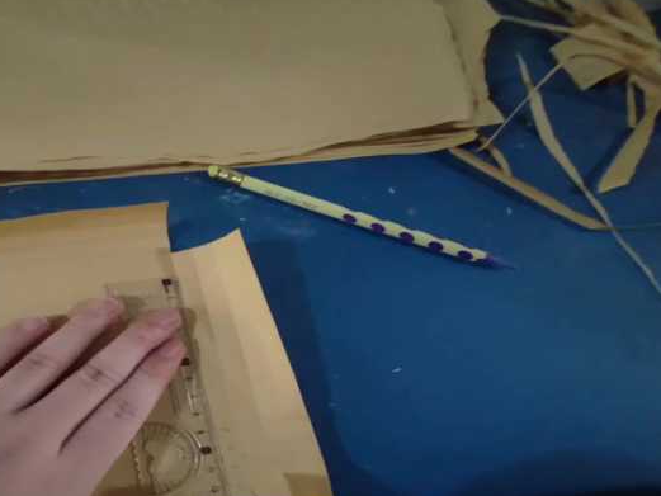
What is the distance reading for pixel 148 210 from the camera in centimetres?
16.7

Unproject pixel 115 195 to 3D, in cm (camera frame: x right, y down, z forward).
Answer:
(-10.2, -3.9, 19.3)

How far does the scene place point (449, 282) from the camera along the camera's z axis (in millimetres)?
234

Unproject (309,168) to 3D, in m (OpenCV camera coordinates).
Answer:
(-0.013, -0.054, 0.242)

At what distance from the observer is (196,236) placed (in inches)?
7.74

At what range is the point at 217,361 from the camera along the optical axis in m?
0.17

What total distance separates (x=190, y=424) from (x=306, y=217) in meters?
0.14

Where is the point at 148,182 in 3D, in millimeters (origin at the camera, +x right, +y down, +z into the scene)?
(-88, -47, 203)

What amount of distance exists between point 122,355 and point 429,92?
22.6 cm

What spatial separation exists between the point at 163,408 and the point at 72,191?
0.15 metres

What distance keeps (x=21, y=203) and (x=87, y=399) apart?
13.2 cm

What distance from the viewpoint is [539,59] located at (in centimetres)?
33.9

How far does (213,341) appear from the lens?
17.0 centimetres

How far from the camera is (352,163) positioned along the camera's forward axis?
25.3cm

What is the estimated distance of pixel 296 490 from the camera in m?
0.14

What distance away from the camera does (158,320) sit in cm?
15.6
